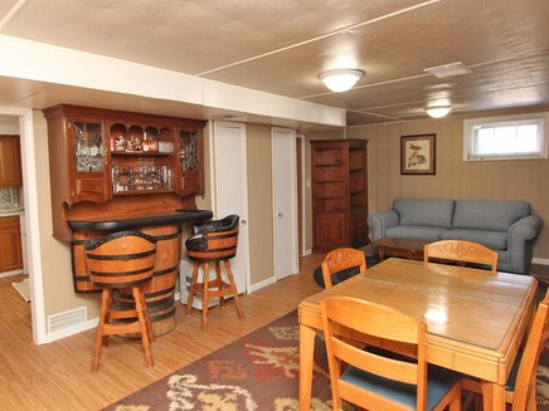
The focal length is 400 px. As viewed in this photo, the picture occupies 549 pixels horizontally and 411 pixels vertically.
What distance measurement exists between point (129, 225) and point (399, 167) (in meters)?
5.08

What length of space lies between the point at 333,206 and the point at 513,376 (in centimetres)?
484

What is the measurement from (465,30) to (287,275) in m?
3.53

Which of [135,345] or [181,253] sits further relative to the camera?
[181,253]

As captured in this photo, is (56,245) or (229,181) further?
(229,181)

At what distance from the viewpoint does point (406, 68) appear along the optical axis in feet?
10.4

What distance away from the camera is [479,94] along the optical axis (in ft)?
14.8

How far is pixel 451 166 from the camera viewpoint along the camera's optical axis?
256 inches

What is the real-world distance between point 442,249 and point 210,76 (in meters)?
2.17

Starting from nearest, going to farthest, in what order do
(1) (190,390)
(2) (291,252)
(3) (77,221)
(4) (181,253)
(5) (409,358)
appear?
(5) (409,358) → (1) (190,390) → (3) (77,221) → (4) (181,253) → (2) (291,252)

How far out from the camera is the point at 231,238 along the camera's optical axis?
3621mm

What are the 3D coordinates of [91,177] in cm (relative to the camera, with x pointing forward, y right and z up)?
(308, -148, 22)

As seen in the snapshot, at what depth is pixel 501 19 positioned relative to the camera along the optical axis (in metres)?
2.24

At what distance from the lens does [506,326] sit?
1.77 meters

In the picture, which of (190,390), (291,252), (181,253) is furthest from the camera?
(291,252)

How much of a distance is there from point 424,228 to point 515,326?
4.41 meters

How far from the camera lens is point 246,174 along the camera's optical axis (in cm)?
452

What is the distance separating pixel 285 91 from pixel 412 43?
1.50 m

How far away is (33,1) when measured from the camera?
1.65 m

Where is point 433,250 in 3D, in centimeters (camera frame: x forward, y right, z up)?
(306, 113, -33)

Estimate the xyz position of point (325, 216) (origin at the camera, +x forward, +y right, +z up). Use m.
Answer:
(6.58, 0.79, -0.18)

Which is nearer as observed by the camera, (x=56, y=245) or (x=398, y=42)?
(x=398, y=42)

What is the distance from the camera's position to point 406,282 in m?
2.43
